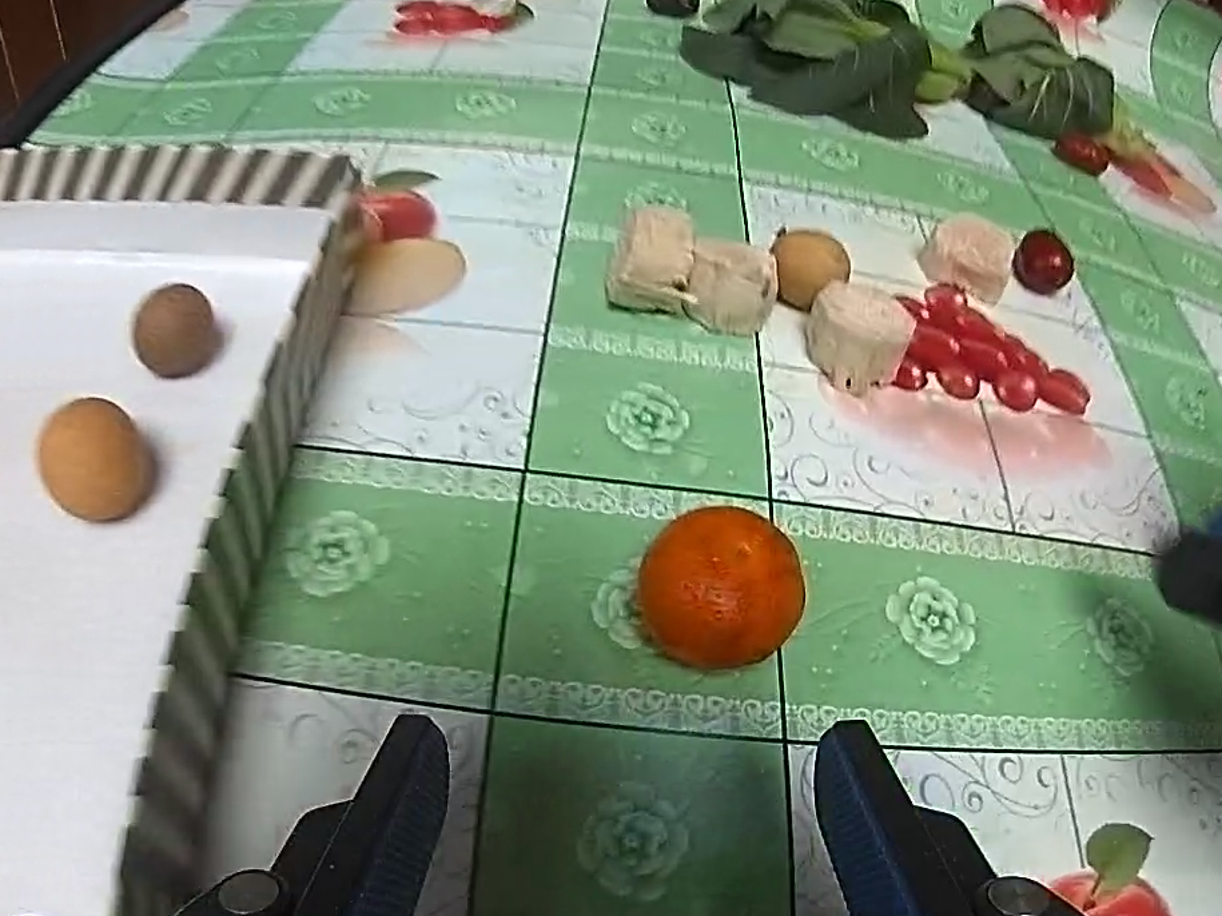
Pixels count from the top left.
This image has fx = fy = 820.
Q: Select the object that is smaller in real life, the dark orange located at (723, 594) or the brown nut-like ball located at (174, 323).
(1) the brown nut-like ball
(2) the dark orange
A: 1
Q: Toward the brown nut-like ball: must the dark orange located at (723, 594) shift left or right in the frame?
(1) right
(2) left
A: 2
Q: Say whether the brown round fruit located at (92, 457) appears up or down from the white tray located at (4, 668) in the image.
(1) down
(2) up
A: 2
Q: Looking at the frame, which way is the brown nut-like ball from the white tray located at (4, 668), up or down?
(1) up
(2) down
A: 1
